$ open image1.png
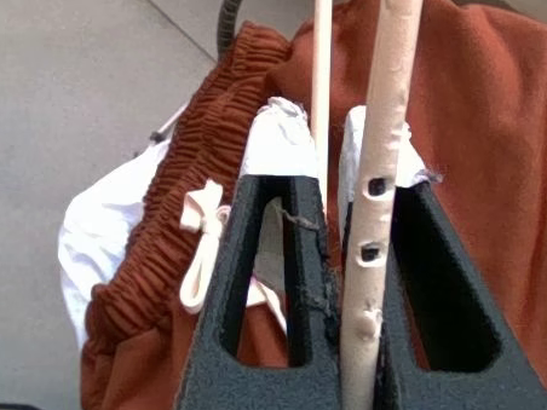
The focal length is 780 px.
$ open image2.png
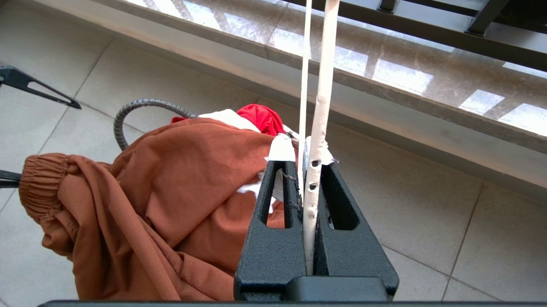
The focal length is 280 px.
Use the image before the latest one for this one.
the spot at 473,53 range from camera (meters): 0.40
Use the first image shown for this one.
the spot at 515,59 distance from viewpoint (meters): 0.40
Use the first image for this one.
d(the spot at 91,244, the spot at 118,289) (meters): 0.07
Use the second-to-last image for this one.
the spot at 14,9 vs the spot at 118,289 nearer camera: spot at 118,289
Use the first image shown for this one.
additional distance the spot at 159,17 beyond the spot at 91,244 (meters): 0.48
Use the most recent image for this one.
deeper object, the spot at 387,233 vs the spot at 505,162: spot at 387,233
